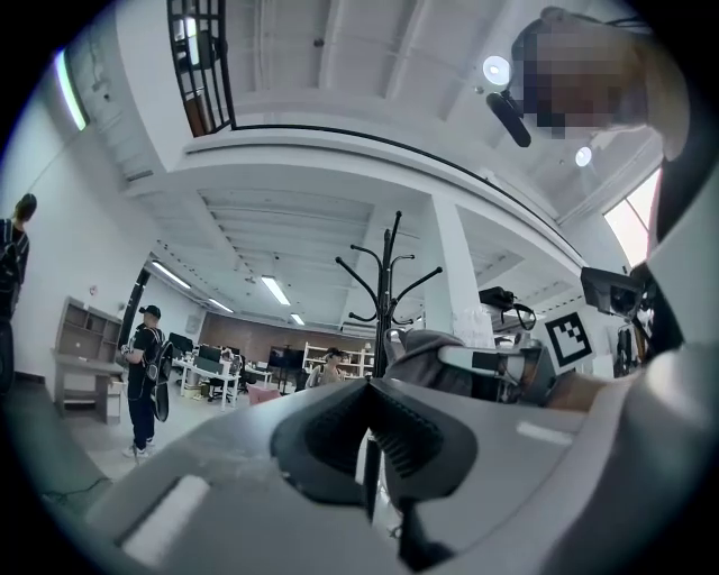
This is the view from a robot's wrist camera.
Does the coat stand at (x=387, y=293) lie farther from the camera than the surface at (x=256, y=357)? No.
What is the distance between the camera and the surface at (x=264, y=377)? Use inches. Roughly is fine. 168
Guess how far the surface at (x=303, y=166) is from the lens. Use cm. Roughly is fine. 95
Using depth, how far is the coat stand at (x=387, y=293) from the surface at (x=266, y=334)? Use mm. 4885
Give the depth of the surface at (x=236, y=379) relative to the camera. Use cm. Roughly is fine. 278
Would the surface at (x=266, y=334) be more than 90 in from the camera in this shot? Yes.
